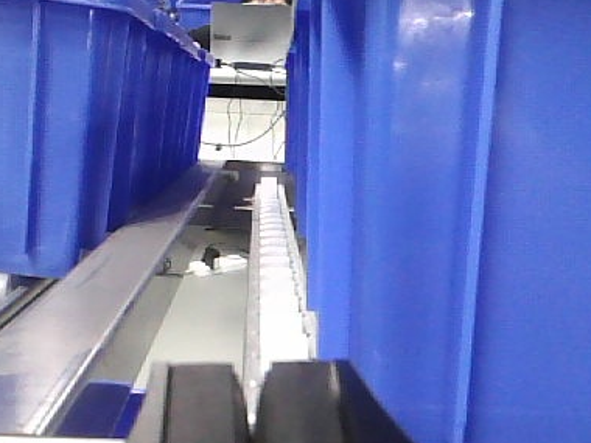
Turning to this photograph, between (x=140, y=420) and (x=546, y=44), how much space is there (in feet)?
0.494

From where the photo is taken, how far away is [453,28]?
20.1 centimetres

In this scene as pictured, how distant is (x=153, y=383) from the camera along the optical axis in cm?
10.4

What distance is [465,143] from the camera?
0.208 meters

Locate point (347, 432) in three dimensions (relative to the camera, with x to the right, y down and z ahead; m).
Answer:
(0.006, 0.025, 0.091)

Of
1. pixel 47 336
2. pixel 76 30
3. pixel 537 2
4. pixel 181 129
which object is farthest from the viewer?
pixel 181 129

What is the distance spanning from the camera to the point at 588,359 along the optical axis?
219mm

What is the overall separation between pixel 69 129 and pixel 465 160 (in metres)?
0.298

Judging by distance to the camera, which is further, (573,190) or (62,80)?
(62,80)

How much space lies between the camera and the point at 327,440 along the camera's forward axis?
9.1 centimetres

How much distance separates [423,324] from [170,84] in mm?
568

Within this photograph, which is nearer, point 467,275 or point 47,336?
point 467,275

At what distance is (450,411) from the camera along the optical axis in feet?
0.722

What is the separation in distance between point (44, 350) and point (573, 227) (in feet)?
0.672

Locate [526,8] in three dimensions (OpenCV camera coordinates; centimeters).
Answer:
(5.8, -5.4, 19.8)

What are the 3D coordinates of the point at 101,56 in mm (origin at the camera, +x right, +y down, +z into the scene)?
(-117, -100, 458)

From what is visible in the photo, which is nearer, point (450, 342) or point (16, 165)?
point (450, 342)

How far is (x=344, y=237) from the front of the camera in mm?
230

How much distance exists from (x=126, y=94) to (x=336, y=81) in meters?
0.333

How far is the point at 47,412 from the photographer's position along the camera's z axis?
0.245 meters

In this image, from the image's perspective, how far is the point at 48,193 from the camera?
0.448 m

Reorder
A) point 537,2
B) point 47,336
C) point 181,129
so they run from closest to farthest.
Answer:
point 537,2, point 47,336, point 181,129

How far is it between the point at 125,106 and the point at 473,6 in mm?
382
